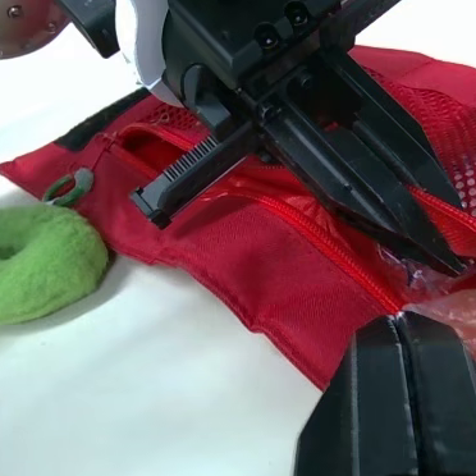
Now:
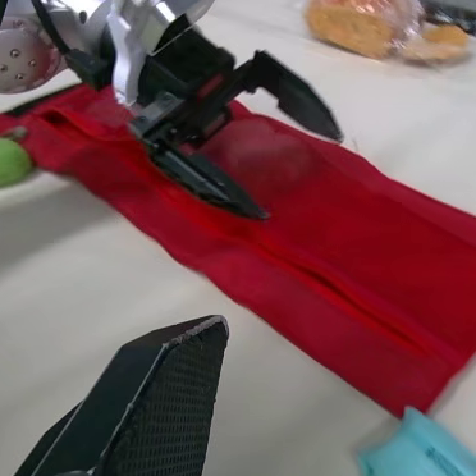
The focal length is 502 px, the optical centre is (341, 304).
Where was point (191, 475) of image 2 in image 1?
on the gripper
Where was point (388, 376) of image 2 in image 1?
out of view
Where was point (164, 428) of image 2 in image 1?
on the gripper
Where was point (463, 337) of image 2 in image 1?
out of view
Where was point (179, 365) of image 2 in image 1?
on the gripper
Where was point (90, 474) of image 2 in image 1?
on the gripper
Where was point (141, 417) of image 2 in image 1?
on the gripper
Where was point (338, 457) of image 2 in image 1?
out of view
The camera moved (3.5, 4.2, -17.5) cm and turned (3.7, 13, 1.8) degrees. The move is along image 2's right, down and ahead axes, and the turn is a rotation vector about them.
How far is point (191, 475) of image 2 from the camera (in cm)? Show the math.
Same point in image 1: it moves with the camera, so can't triangulate
Depth ≈ 8.0 cm
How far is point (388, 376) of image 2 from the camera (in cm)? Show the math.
Same point in image 1: out of view, so can't triangulate
Depth ≈ 27.1 cm
